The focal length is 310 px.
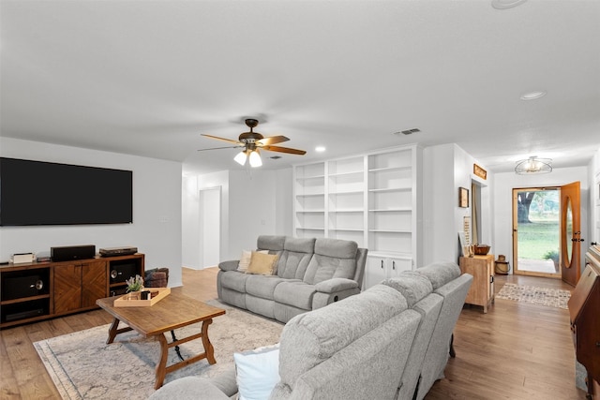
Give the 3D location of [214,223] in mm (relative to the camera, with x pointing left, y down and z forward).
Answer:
(2174, 594, 7973)

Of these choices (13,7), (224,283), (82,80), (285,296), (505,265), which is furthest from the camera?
(505,265)

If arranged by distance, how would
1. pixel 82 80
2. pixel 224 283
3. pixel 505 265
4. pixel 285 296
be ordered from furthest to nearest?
pixel 505 265
pixel 224 283
pixel 285 296
pixel 82 80

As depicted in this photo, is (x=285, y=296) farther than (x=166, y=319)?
Yes

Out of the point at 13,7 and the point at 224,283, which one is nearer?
the point at 13,7

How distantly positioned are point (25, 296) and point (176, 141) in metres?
2.67

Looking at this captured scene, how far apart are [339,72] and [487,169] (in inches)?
231

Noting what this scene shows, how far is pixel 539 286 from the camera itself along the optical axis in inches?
235

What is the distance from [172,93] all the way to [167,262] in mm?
3942

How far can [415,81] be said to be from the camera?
95.9 inches

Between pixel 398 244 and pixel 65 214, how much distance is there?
5.09 m

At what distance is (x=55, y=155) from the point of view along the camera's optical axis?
14.9 feet

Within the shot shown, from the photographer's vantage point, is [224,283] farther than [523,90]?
Yes

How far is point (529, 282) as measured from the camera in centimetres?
632

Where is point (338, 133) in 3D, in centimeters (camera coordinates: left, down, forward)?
(-50, -85, 401)

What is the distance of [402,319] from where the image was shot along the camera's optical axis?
1.48 m

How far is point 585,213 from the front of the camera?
639cm

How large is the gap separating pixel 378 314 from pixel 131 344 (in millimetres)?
2988

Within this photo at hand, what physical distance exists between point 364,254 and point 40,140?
4.67 meters

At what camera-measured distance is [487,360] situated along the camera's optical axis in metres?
2.94

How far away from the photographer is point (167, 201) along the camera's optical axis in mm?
5797

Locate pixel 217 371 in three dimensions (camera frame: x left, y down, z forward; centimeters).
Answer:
(71, 148, 271)

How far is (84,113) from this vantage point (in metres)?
3.20
